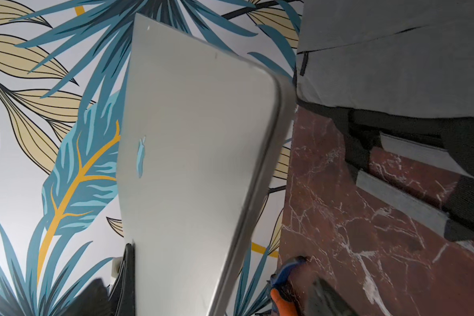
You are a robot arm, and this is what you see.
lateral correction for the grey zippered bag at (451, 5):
right
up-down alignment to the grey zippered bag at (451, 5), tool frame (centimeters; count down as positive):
-8
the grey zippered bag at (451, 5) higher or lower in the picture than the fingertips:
higher
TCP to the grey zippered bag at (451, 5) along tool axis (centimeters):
15
